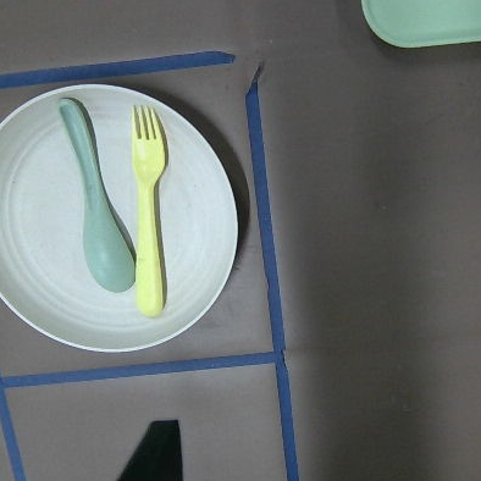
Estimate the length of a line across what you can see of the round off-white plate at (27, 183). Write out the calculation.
Actual span ≈ 20.5 cm
Edges: (103, 86), (103, 350)
Apparent span = 350 − 86 = 264 px
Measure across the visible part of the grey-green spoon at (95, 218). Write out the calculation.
Actual span ≈ 14.6 cm
Edges: (58, 103), (119, 290)
Apparent span = √((119 − 58)² + (290 − 103)²) = 197 px
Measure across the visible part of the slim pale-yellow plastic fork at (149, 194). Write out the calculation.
Actual span ≈ 15.8 cm
Edges: (149, 106), (149, 315)
Apparent span = 315 − 106 = 209 px
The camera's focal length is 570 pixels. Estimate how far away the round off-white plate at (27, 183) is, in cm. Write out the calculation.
Depth = focal length × actual span / apparent span = 570 × 20.5 / 264 = 44.3 cm
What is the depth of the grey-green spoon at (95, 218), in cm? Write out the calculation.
Depth = focal length × actual span / apparent span = 570 × 14.6 / 197 = 42.2 cm
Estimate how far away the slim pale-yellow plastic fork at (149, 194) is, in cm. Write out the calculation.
Depth = focal length × actual span / apparent span = 570 × 15.8 / 209 = 43.1 cm
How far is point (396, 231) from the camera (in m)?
0.440
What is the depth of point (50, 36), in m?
0.408
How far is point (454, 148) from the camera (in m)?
0.426
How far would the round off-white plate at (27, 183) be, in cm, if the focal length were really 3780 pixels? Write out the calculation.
Depth = focal length × actual span / apparent span = 3780 × 20.5 / 264 = 293.5 cm
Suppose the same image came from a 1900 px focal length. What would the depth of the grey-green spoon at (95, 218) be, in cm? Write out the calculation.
Depth = focal length × actual span / apparent span = 1900 × 14.6 / 197 = 140.8 cm
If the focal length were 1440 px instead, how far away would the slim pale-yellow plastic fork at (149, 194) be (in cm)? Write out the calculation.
Depth = focal length × actual span / apparent span = 1440 × 15.8 / 209 = 108.9 cm
